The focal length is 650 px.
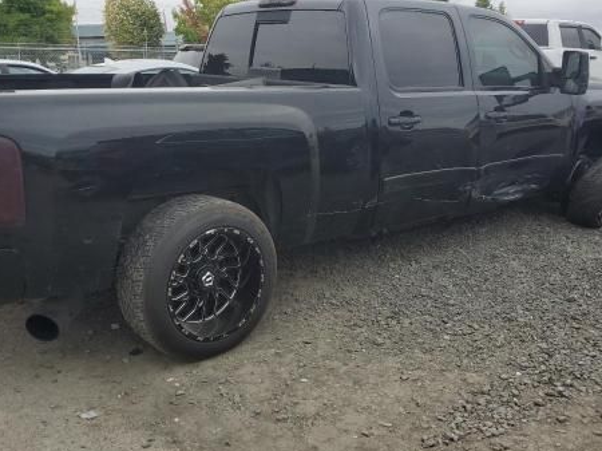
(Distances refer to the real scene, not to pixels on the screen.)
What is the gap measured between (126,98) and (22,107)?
0.47 m

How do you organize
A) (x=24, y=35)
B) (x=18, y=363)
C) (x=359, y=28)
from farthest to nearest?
(x=24, y=35) > (x=359, y=28) > (x=18, y=363)

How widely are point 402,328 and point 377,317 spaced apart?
7.2 inches

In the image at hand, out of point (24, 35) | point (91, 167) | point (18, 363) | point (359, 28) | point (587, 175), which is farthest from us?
point (24, 35)

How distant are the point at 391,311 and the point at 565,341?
95 cm

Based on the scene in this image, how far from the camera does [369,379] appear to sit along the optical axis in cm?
318

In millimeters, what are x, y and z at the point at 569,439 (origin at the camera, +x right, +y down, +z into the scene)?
(1078, 859, 2720)

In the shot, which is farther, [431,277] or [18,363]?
[431,277]

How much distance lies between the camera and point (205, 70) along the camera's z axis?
4935 mm

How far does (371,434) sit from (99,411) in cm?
120

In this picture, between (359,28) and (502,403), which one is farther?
(359,28)

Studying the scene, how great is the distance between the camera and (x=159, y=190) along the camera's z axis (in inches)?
122

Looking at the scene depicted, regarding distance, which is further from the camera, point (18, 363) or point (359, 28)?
point (359, 28)

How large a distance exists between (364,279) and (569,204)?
84.7 inches

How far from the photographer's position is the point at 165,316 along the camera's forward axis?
306 centimetres

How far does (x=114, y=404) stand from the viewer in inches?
117

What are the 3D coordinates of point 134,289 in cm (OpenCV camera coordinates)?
(-78, 30, 302)

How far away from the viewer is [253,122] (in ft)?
10.9

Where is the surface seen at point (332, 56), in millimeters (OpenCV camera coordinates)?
(195, -1047, 3999)

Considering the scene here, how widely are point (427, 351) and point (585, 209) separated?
261 centimetres

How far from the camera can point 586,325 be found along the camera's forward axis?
3713mm

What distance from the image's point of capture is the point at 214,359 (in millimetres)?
3354

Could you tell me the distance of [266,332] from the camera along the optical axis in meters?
3.68
